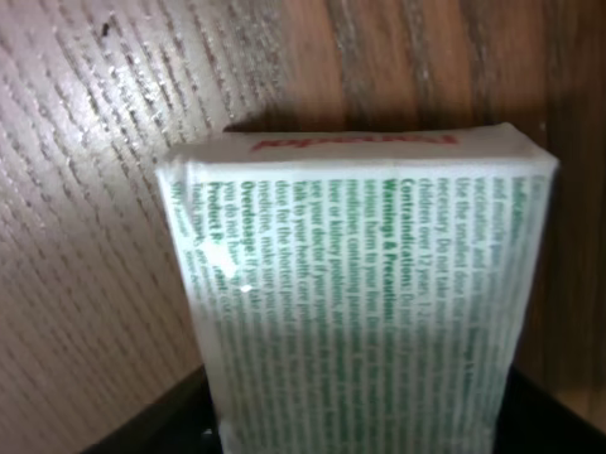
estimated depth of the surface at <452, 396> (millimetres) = 66
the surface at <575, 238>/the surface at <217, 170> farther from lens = surface at <575, 238>
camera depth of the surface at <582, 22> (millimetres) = 62
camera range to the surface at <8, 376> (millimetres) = 112
